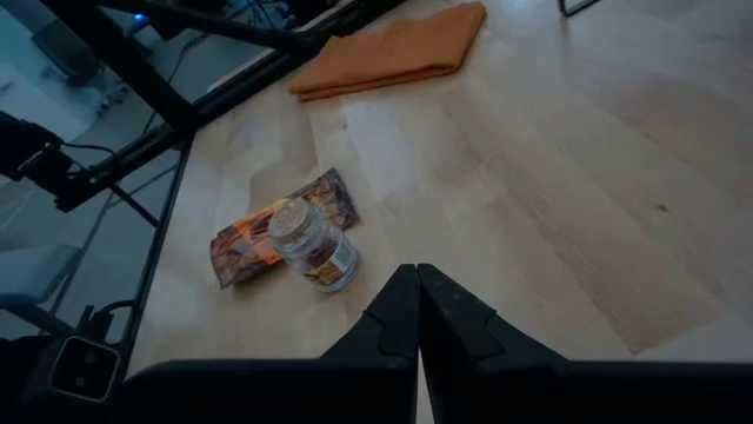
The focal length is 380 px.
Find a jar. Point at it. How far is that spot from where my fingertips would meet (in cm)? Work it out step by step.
Where the fingertips would meet: at (416, 278), depth ≈ 10.9 cm
Jar: at (318, 251), depth ≈ 24.1 cm
Forward = object depth − fingertip depth = 24.1 − 10.9 = 13.2 cm
Right of the fingertips ≈ -4.9 cm
Down from the fingertips ≈ 0.5 cm
Distance = √(forward² + right² + down²) = √(13.2² + (-4.9)² + 0.5²) = 14.1 cm
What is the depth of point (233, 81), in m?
0.621
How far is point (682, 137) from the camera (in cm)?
22.0
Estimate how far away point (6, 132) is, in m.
0.565
